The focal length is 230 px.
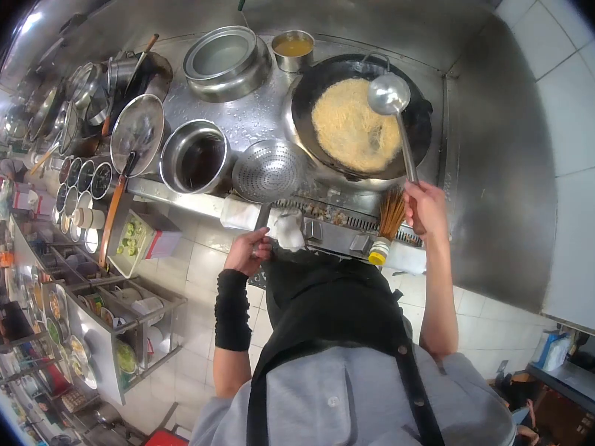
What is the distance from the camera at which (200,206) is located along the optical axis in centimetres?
78.0

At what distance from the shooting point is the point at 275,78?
847 mm

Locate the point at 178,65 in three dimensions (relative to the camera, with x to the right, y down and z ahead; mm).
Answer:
(-620, -818, 853)

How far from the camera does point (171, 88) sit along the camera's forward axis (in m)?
0.862

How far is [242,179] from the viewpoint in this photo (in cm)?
75.6

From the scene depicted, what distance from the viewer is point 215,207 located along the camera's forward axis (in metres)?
0.769

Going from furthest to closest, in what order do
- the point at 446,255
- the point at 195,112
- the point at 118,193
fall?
the point at 195,112 → the point at 118,193 → the point at 446,255

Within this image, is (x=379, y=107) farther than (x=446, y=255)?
Yes

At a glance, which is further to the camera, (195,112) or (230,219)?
(195,112)

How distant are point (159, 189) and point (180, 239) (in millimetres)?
975

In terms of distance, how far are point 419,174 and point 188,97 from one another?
1.078 m

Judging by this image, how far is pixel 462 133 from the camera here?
708 mm

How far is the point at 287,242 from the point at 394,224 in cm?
34.0

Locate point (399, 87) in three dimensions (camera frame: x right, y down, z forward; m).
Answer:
(0.312, -0.420, 0.564)

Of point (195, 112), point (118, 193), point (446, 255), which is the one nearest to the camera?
point (446, 255)

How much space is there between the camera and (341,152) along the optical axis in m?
0.657

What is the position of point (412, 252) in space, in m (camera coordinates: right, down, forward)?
(0.386, 0.099, 0.700)

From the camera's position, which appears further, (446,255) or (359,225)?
(359,225)

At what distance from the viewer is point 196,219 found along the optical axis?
160.6cm

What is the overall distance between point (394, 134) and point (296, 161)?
34.1cm

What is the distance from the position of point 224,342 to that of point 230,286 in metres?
0.124

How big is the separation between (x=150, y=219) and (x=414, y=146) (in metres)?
1.795

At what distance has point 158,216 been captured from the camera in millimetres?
1589
